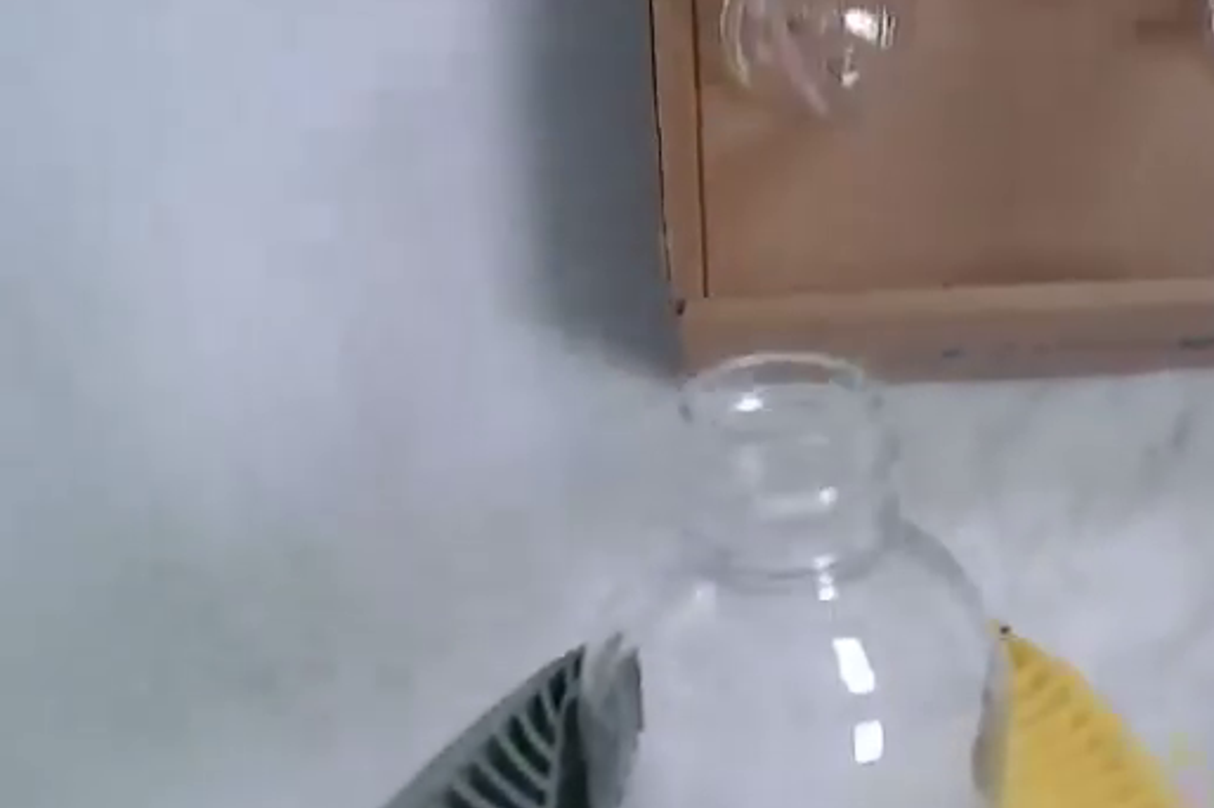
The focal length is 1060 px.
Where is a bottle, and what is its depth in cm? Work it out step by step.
Position in the image: (745, 787)
Opposite edges: (582, 714), (995, 714)
Size in the image = 995 - 582 = 413 px
Physical size ≈ 4.4 cm
Depth = focal length * physical size / size in the image = 1060 * 4.4 / 413 = 11.3 cm
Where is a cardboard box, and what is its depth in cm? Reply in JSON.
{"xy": [1066, 197], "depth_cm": 25.8}
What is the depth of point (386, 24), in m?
0.274
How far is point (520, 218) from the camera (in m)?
0.264
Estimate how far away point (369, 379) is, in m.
0.258
